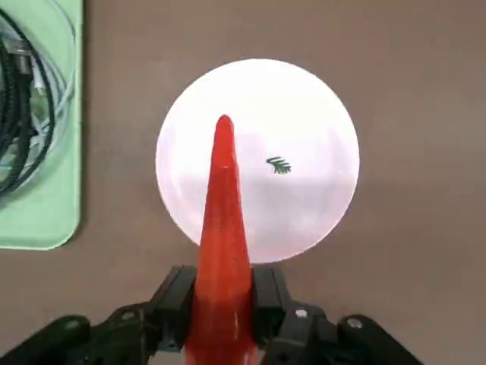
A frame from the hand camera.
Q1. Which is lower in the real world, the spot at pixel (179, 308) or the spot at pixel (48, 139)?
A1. The spot at pixel (48, 139)

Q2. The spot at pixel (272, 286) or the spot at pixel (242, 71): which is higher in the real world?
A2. The spot at pixel (272, 286)

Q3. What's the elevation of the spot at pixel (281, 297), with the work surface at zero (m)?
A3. Approximately 0.175 meters

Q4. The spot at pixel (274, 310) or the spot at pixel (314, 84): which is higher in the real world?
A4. The spot at pixel (274, 310)

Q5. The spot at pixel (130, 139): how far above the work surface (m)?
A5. Approximately 0.000 meters

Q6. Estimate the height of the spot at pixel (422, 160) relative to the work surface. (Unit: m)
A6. Approximately 0.000 meters

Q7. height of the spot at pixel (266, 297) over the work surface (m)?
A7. Approximately 0.175 meters

